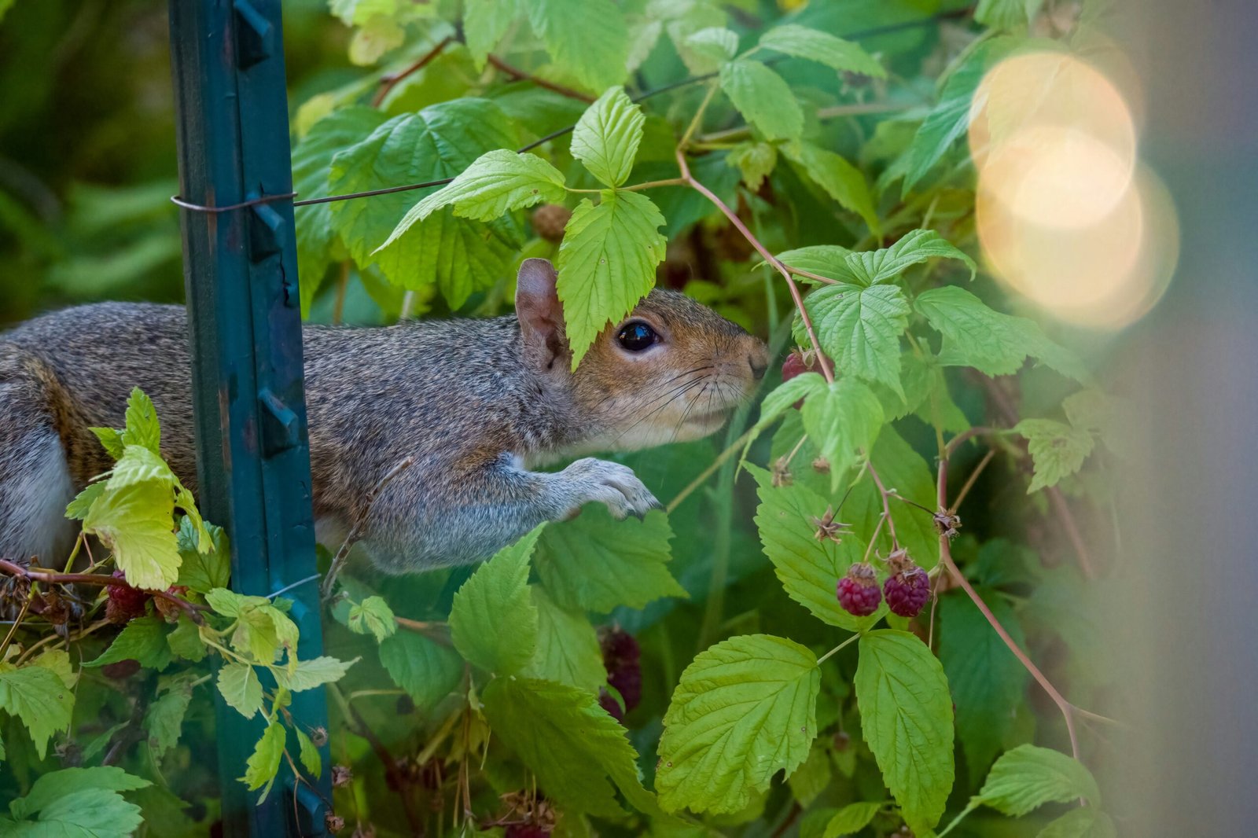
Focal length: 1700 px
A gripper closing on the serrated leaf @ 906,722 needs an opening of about 3.6 cm.
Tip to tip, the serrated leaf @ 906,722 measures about 7.9 cm.
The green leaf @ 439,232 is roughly 8.1 cm across.
